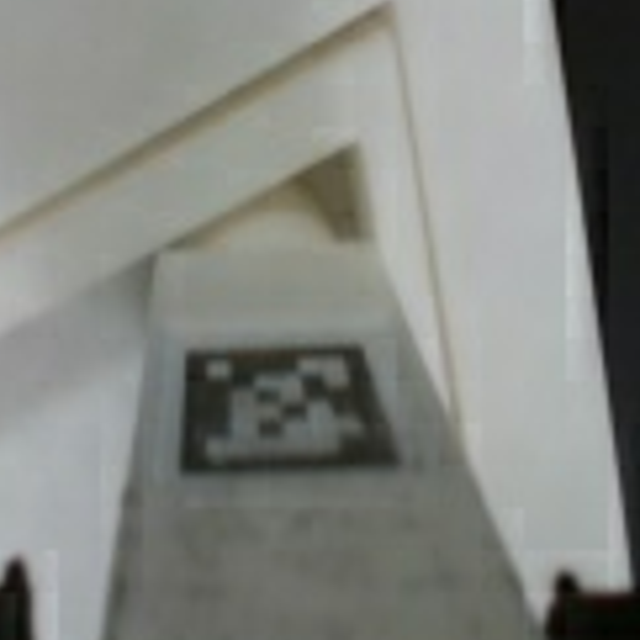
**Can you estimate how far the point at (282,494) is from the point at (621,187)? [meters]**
0.096m or so.

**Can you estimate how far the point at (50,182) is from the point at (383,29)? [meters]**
0.046m or so.

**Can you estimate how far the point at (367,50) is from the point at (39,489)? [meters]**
0.073m or so.

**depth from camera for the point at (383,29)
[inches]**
That's 4.4in.

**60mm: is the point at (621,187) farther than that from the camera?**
yep

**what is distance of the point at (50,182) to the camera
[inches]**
About 4.3in.

